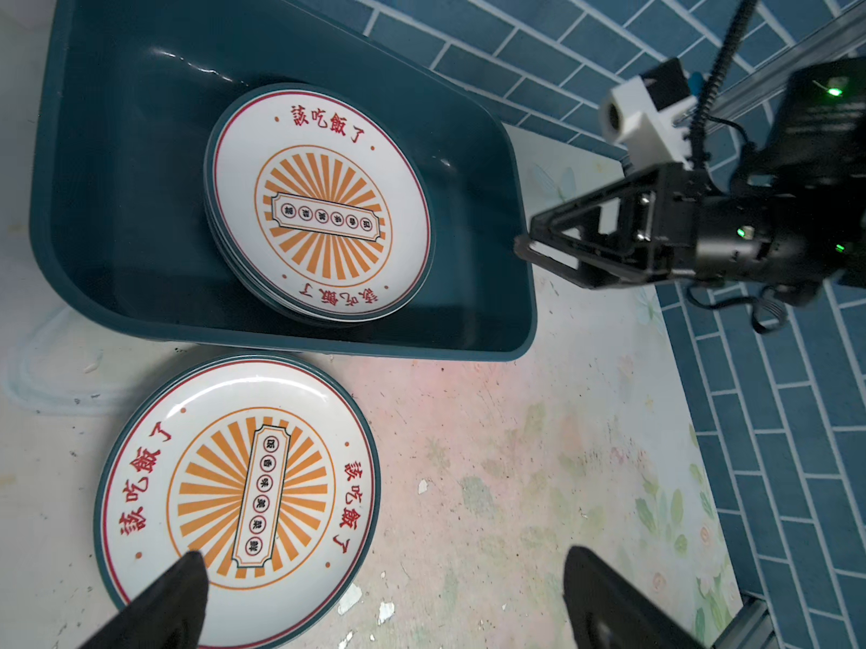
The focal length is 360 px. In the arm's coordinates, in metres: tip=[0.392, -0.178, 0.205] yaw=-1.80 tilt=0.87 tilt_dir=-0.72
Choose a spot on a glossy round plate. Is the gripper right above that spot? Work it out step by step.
Glossy round plate: pixel (241, 474)
Spot straight below the gripper: (243, 502)
Gap right in the picture: about -0.004 m
Gap up in the picture: about 0.018 m
Picture right, in the arm's axes = (cos(yaw), sin(yaw)) = (cos(-1.80), sin(-1.80)) = (-0.227, -0.974)
Picture up, in the arm's axes = (-sin(yaw), cos(yaw)) = (0.974, -0.227)
Move = gap right * picture right + gap up * picture up = -0.004 * (-0.227, -0.974) + 0.018 * (0.974, -0.227) = (0.018, 0.000) m
New position = tip + move = (0.392, -0.178) + (0.018, 0.000) = (0.410, -0.178) m
Length of the move = sqrt(0.018^2 + 0.000^2) = 0.018 m
Lined up (within 0.02 m)? 0.018 < 0.02, so yes
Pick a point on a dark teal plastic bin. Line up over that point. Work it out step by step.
Dark teal plastic bin: pixel (150, 64)
Spot straight below the gripper: (243, 502)
Gap right in the picture: about -0.097 m
Gap up in the picture: about 0.293 m
Picture right, in the arm's axes = (cos(yaw), sin(yaw)) = (cos(-1.80), sin(-1.80)) = (-0.227, -0.974)
Picture up, in the arm's axes = (-sin(yaw), cos(yaw)) = (0.974, -0.227)
Move = gap right * picture right + gap up * picture up = -0.097 * (-0.227, -0.974) + 0.293 * (0.974, -0.227) = (0.307, 0.028) m
New position = tip + move = (0.392, -0.178) + (0.307, 0.028) = (0.699, -0.150) m
Length of the move = sqrt(0.307^2 + 0.028^2) = 0.308 m
Lined up before the move (within 0.02 m)? 0.308 >= 0.02, so no
